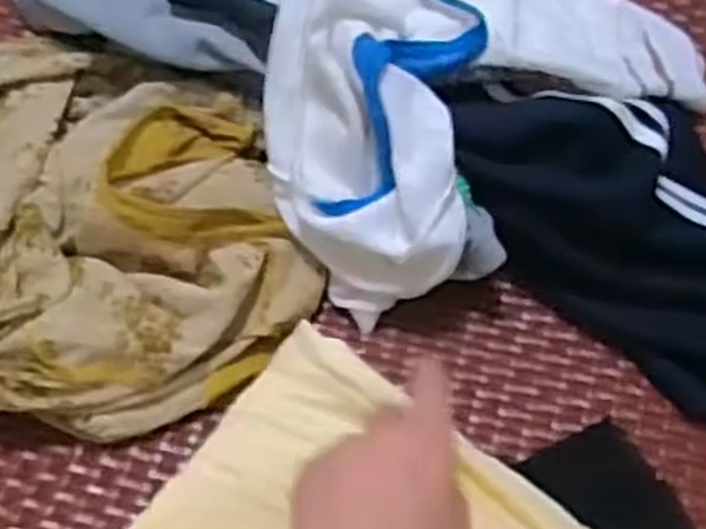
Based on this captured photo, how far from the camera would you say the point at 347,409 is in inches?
20.19

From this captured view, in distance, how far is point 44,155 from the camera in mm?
627

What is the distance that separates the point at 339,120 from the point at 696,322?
0.262 metres

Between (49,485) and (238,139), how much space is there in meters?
0.245

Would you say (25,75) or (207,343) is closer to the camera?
(207,343)

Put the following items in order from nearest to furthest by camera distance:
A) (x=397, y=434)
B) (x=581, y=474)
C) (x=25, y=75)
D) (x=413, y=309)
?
1. (x=397, y=434)
2. (x=581, y=474)
3. (x=413, y=309)
4. (x=25, y=75)

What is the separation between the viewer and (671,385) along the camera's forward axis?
608 mm

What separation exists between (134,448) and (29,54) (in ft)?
0.962

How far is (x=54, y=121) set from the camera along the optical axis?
0.645 meters

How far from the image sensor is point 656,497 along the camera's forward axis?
1.739 feet

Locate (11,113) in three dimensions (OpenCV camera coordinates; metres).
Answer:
(-0.226, -0.101, 0.642)

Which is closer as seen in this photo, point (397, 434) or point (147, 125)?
point (397, 434)

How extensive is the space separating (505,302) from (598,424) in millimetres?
104

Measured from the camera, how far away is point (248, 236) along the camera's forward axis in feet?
1.984

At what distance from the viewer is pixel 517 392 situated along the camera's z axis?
58.6 cm

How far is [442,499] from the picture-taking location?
1.436 ft

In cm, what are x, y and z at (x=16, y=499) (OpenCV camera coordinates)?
(-19.2, 13.5, 55.6)

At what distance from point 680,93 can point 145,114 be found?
0.362 m

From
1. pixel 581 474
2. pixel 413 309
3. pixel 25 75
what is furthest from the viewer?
pixel 25 75

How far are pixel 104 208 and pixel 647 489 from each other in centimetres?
34.8

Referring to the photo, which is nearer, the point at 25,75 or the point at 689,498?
the point at 689,498

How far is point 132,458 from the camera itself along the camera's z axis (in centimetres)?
57.2

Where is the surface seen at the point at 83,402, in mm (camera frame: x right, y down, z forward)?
(-150, 77, 540)
